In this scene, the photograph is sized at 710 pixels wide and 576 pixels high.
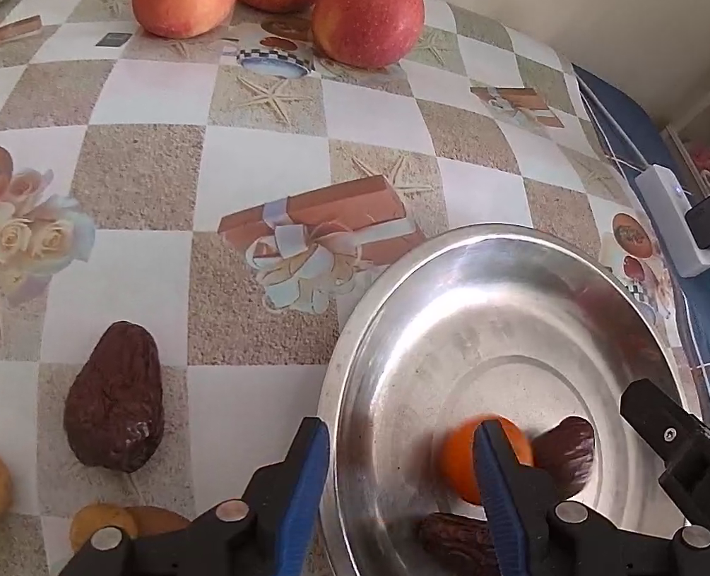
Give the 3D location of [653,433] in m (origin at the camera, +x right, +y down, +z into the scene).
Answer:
(0.108, 0.053, 0.125)

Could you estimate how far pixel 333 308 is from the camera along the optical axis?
0.638ft

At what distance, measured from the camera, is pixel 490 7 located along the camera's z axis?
15.15 inches

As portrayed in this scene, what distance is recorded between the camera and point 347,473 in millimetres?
146

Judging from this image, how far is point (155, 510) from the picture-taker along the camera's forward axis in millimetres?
135

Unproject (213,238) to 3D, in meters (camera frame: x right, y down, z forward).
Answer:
(-0.064, -0.023, 0.189)

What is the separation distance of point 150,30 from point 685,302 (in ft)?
1.489

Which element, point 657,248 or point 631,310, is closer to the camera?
point 631,310

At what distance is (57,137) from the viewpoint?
17.9cm

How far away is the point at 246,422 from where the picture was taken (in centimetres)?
16.2

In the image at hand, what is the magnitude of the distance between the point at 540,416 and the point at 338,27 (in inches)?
10.37

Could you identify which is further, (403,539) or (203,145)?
(203,145)

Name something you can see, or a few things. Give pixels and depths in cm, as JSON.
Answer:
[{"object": "dark wrinkled avocado", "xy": [114, 397], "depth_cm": 12.3}]

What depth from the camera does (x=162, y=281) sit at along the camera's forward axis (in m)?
0.174

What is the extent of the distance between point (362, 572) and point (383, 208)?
16.8 centimetres

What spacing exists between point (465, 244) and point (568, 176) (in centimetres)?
16.0

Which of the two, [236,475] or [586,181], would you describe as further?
[586,181]

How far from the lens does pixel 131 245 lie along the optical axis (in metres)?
0.175
